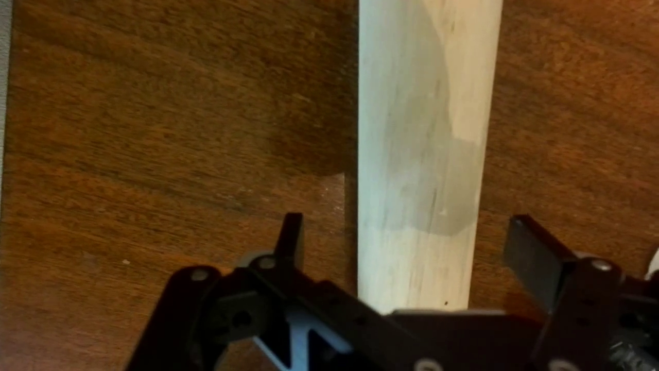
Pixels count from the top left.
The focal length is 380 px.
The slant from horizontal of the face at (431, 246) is 4°.
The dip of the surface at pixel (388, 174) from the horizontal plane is 33°.
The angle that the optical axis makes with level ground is 72°.
